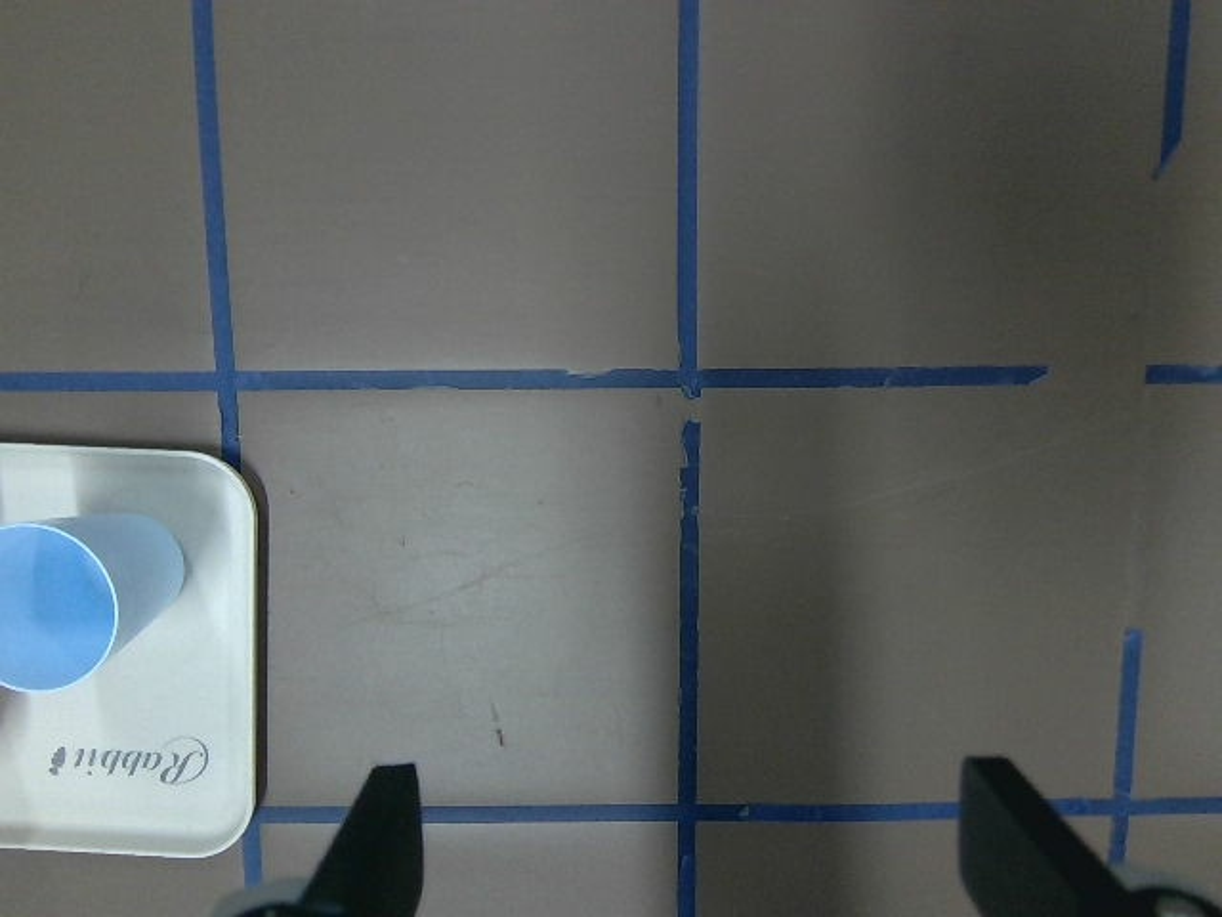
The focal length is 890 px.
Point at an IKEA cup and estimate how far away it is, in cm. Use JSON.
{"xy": [90, 606], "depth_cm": 45.4}
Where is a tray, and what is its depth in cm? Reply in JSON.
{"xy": [134, 759], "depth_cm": 48.3}
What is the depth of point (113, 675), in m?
0.477
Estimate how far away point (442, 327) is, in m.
0.455
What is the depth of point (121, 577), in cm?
39.7
